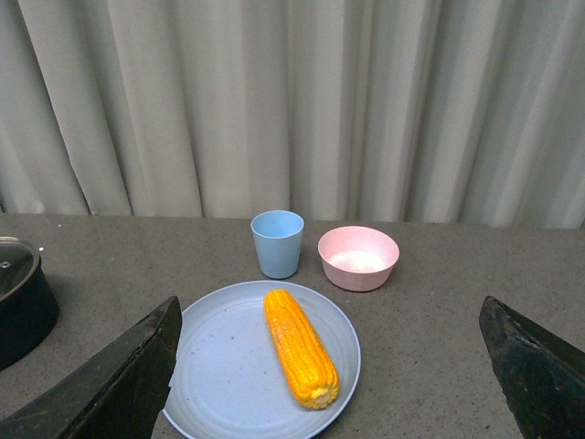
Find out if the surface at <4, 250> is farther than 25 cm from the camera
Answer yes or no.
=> yes
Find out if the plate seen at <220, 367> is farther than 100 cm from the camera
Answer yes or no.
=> no
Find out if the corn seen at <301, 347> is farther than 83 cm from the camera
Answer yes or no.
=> no
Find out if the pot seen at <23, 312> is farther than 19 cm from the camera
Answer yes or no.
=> yes
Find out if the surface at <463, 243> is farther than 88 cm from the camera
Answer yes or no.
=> no
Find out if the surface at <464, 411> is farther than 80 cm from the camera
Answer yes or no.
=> no
